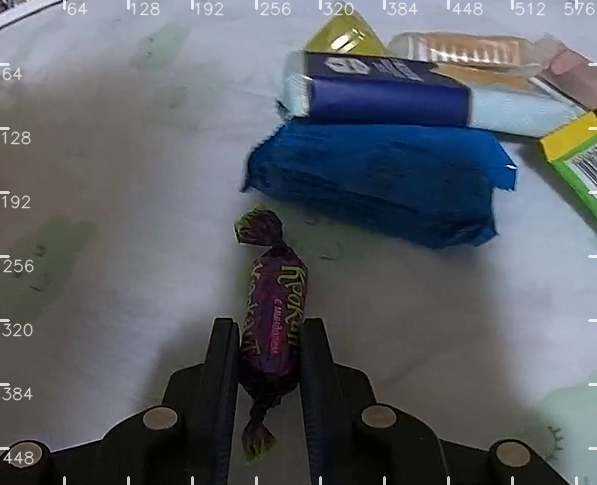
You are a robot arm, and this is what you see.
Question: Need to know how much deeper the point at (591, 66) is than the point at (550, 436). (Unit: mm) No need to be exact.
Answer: 82 mm

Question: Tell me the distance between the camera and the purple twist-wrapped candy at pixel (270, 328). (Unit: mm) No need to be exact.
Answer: 119 mm

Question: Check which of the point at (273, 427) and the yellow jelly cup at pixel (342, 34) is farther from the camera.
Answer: The yellow jelly cup at pixel (342, 34)

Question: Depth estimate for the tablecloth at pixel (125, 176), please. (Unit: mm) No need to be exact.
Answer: 199 mm

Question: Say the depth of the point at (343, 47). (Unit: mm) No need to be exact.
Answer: 193 mm

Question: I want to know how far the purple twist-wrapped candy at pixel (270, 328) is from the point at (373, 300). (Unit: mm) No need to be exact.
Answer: 40 mm

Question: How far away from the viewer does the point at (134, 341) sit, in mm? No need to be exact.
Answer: 145 mm

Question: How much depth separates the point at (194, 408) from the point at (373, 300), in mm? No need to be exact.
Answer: 60 mm

